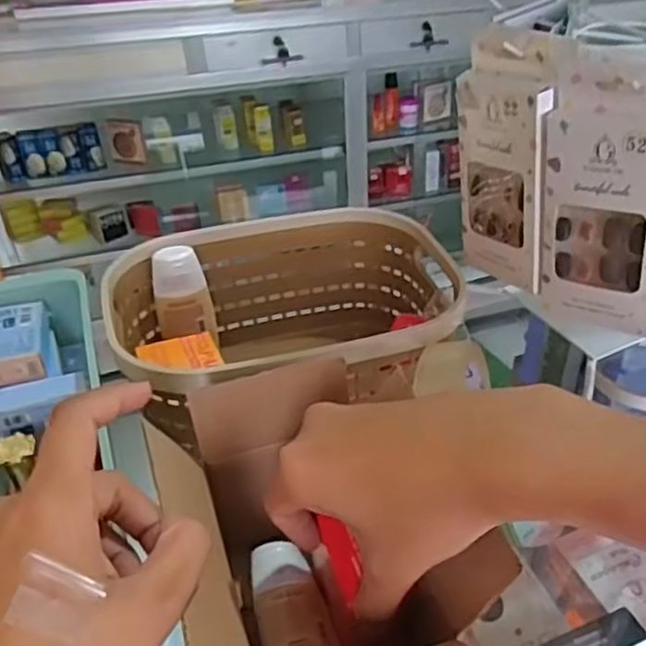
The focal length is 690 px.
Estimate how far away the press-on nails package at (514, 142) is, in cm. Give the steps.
Edges: (514, 26), (487, 274)
Physical size: about 15.0 cm
Apparent size = sqrt((514 - 487)^2 + (274 - 26)^2) = 249 px
Distance from the camera = focal length * physical size / apparent size = 690 * 15.0 / 249 = 41.6 cm
